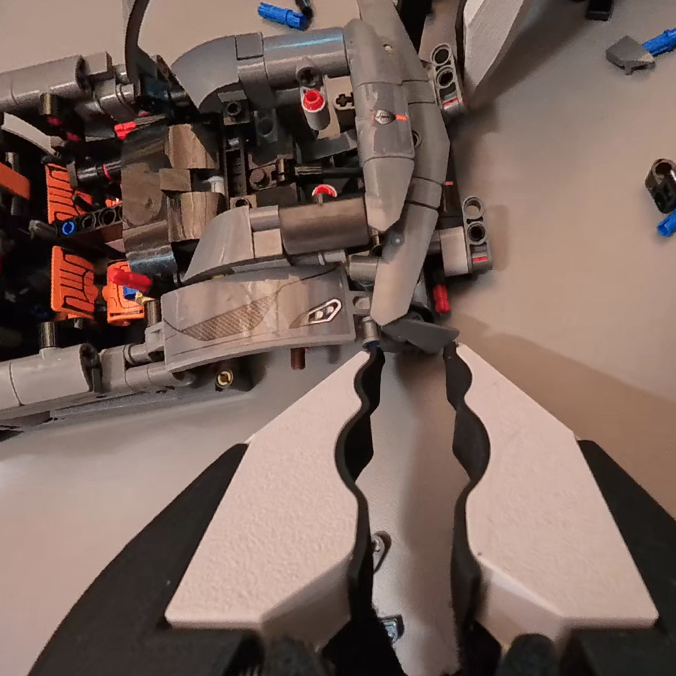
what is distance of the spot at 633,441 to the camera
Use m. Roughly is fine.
About 0.13 m.
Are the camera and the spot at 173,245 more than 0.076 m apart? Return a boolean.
True
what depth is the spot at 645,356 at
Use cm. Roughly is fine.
About 13 cm.
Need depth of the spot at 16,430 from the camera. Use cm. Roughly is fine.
About 22 cm.
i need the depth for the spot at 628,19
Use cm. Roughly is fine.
About 16 cm.
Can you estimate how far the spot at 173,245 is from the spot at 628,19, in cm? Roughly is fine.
About 17 cm.
